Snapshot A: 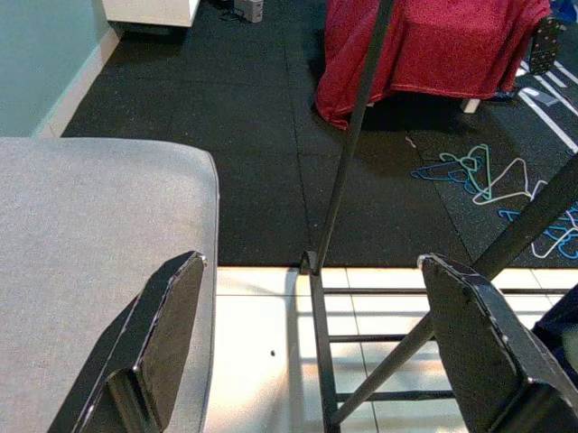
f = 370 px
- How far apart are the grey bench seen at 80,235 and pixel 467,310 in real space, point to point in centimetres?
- Around 54.3 centimeters.
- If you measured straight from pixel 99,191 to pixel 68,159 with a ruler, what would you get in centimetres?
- Around 10.6 centimeters.
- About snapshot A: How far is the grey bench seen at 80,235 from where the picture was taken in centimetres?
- Around 51.1 centimeters.
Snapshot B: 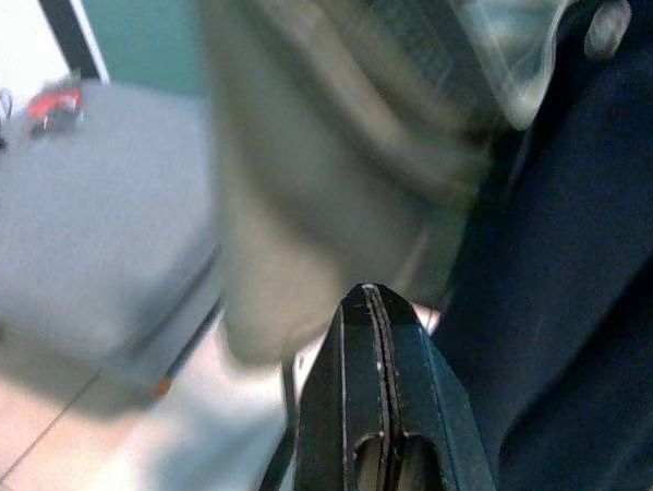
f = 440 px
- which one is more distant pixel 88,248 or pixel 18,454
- Pixel 18,454.
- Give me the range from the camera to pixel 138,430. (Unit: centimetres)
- Around 79.8 centimeters.
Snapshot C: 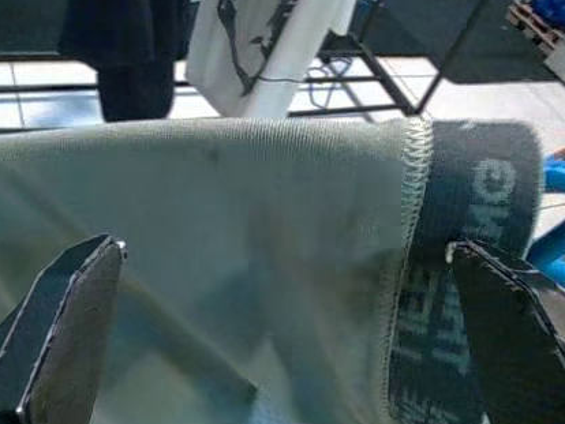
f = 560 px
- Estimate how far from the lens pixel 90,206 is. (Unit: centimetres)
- Around 13.9 centimeters.
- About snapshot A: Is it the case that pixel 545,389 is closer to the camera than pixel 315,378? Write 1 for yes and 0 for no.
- 1
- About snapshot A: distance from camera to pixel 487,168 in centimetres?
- Around 136.8 centimeters.
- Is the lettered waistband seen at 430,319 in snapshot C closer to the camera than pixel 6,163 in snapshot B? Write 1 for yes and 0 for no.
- 1
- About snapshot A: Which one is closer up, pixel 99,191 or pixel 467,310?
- Pixel 467,310.
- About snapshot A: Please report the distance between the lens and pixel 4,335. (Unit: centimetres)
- Around 40.5 centimeters.
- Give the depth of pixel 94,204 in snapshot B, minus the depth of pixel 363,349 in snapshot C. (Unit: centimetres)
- 53.4 centimeters.
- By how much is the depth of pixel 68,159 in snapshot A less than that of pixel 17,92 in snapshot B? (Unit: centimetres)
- 29.2 centimeters.
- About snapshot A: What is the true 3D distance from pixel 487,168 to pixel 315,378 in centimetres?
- Around 104.2 centimeters.
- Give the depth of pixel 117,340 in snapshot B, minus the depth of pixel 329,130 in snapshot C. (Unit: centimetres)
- 43.2 centimeters.
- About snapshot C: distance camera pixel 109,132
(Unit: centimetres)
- Around 13.2 centimeters.
